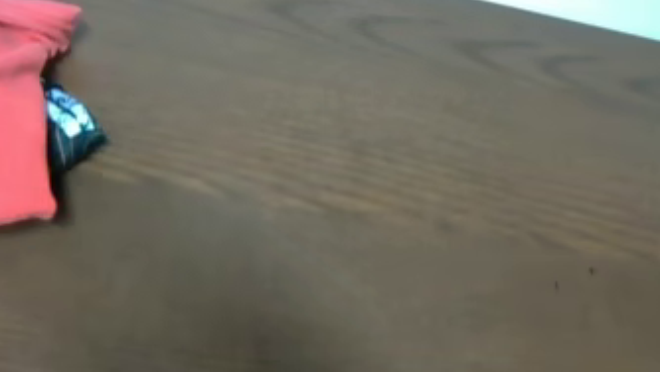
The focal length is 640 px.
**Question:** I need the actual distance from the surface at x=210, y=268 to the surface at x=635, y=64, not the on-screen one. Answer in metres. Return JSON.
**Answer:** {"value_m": 0.534}

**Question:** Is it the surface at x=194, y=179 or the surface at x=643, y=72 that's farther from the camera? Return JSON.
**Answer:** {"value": "surface at x=643, y=72"}

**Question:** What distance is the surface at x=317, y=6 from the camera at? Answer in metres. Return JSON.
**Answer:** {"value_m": 0.662}

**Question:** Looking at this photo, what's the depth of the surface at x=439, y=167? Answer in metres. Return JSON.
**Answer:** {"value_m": 0.539}

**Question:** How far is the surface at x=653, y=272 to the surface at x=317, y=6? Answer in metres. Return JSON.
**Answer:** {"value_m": 0.408}

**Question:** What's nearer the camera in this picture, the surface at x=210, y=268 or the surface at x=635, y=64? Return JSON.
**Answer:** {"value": "surface at x=210, y=268"}

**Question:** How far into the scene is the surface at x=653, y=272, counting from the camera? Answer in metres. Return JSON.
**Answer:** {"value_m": 0.500}

